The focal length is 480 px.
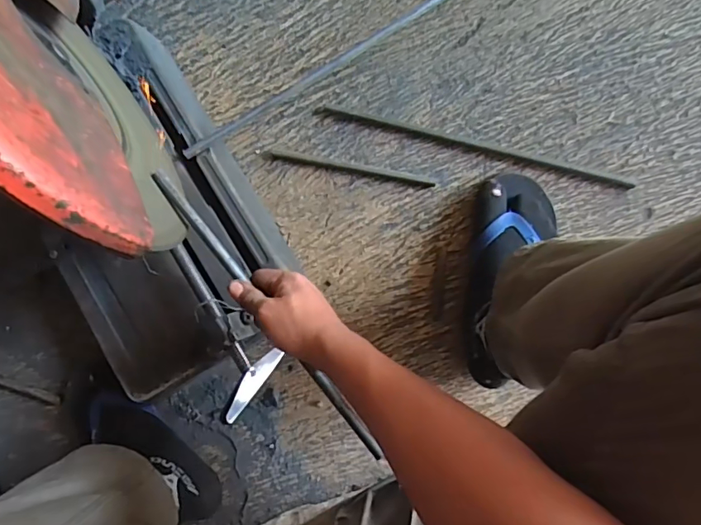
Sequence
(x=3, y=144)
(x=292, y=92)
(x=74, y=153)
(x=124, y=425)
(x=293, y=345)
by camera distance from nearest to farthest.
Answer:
(x=3, y=144) < (x=74, y=153) < (x=293, y=345) < (x=124, y=425) < (x=292, y=92)

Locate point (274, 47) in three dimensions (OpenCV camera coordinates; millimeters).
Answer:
(-104, -297, 666)

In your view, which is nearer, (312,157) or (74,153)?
(74,153)

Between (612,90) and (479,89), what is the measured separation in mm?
164

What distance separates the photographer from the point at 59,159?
27.7cm

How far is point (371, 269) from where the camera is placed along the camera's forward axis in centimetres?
64.1

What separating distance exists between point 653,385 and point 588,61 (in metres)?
0.541

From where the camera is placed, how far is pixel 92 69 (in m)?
0.470

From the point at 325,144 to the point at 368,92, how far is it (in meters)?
0.089

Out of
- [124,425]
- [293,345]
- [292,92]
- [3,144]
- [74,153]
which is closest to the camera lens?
[3,144]

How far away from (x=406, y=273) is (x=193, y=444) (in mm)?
367

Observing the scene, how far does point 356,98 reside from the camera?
652 millimetres

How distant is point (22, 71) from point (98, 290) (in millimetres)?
372

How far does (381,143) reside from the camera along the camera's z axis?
647 millimetres

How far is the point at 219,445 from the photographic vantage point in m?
0.649

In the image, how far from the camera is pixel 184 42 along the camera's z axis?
0.680 m

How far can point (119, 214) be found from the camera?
0.307 meters

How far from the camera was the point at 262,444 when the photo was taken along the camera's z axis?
25.36 inches

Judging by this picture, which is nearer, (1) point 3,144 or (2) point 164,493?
(1) point 3,144

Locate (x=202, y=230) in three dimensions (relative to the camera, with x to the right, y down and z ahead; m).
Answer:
(-0.140, -0.030, 0.459)

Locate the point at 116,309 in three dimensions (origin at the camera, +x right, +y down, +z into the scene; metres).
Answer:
(-0.294, 0.059, 0.607)

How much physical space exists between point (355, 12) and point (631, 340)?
586 millimetres

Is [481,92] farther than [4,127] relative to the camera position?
Yes
